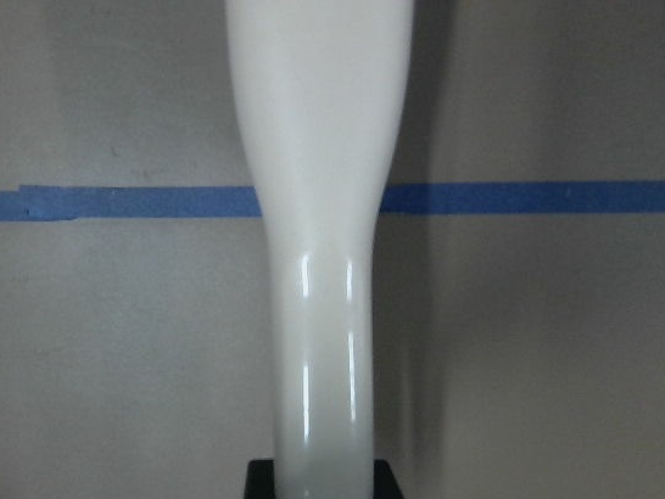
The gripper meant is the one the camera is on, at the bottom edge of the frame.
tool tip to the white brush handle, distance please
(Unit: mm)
The distance separating the white brush handle from the fingertips is 114 mm.
